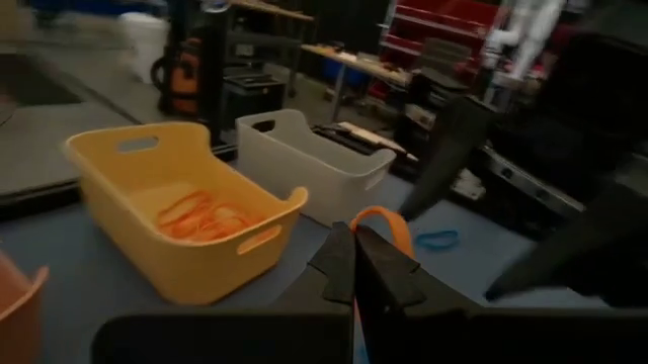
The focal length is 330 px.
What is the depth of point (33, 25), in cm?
362.2
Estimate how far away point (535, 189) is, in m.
0.18
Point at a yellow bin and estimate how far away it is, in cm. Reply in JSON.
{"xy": [136, 178], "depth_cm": 36.6}
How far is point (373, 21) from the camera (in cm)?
333.1
